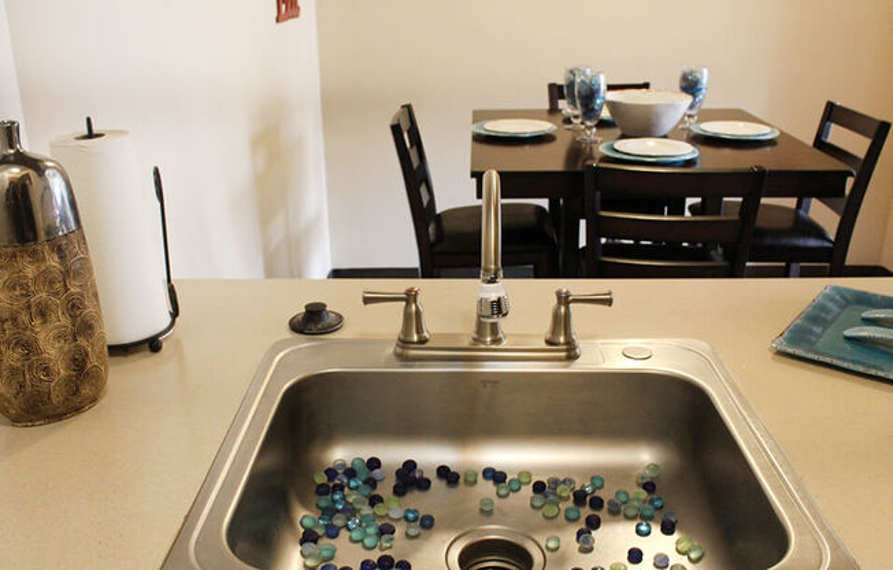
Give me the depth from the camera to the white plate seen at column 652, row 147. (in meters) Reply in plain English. I'd say 3.08 metres.
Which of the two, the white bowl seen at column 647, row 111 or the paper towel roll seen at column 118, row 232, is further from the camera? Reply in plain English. Probably the white bowl.
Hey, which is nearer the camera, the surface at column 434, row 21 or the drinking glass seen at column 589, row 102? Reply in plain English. The drinking glass seen at column 589, row 102, it seems.
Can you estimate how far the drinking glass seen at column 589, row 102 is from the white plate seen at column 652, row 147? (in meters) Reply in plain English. Somewhere around 0.24 metres.
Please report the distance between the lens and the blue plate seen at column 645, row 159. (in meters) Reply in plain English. The camera is 3.00 metres from the blue plate seen at column 645, row 159.
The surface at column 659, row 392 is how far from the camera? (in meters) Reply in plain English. Roughly 1.98 metres.
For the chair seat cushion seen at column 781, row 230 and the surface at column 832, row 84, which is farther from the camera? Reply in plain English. The surface at column 832, row 84 is the farther one.
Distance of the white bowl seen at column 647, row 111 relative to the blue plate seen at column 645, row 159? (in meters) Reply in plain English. Close to 0.25 metres.
